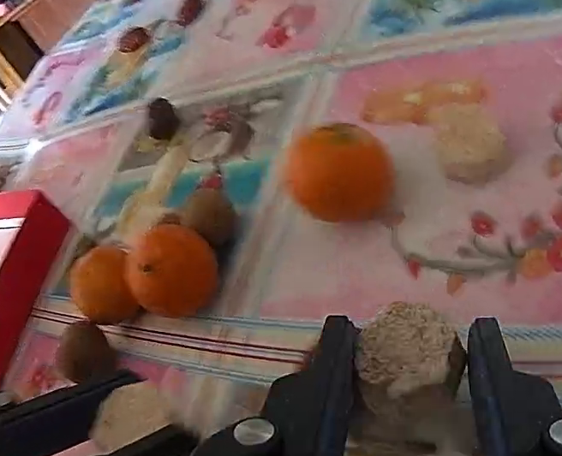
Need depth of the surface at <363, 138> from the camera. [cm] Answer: 17.1
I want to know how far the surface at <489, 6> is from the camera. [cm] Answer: 21.9
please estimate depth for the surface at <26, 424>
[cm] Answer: 13.8
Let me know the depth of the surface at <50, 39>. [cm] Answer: 164.8
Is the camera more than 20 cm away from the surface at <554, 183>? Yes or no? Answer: No.
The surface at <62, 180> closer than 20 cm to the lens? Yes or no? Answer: No.
